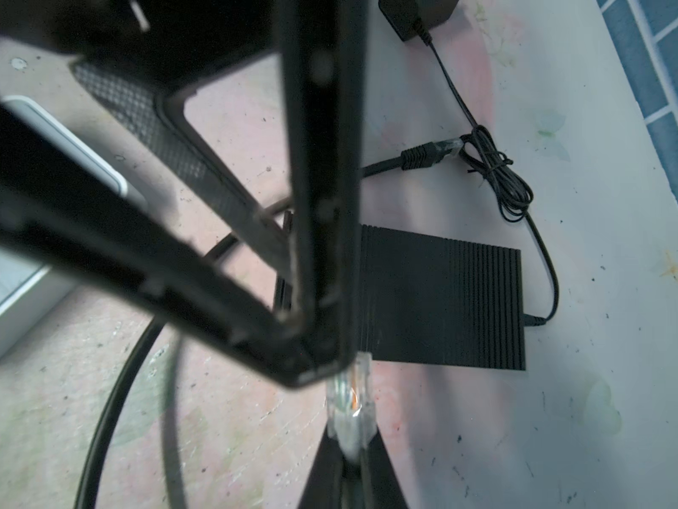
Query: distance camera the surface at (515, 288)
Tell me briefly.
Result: Estimated at 194 mm.
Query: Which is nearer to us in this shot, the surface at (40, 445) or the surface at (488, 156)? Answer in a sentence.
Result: It looks like the surface at (40, 445) is nearer.
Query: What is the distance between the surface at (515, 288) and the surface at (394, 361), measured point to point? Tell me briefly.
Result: Roughly 101 mm.
